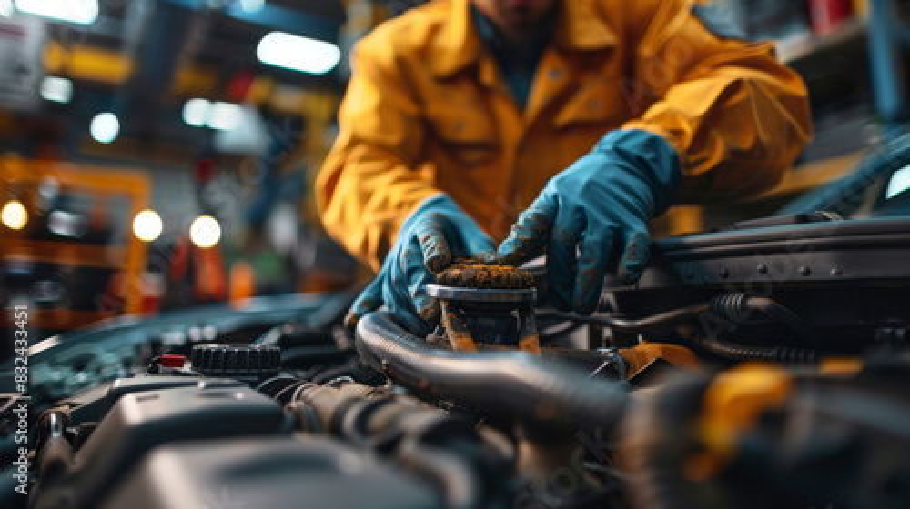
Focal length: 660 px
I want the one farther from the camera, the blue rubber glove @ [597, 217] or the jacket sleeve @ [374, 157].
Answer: The jacket sleeve
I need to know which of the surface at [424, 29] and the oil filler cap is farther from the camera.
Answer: The surface at [424, 29]
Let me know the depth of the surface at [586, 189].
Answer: About 734 mm
